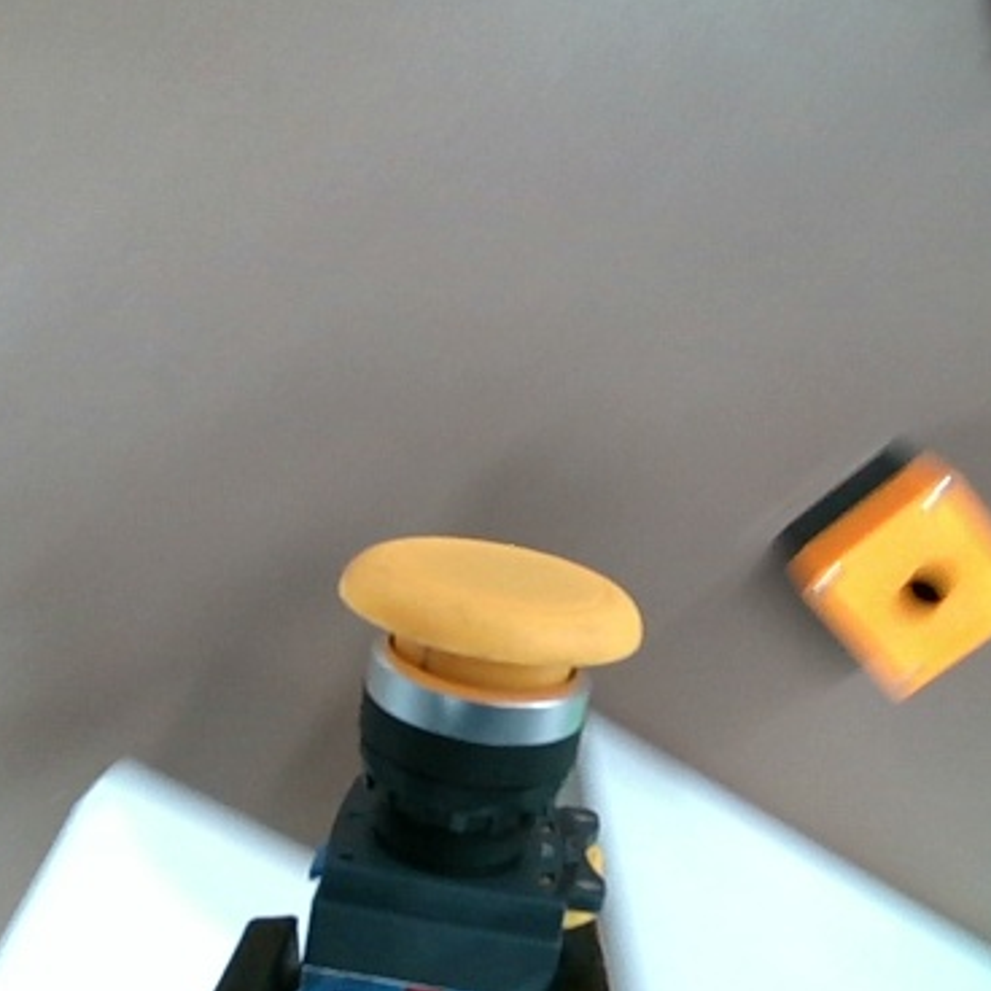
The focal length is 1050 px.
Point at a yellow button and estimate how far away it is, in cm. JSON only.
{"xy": [916, 574], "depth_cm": 47.3}
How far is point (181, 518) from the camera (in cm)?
52.7
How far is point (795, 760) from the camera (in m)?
0.575
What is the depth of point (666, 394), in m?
0.497
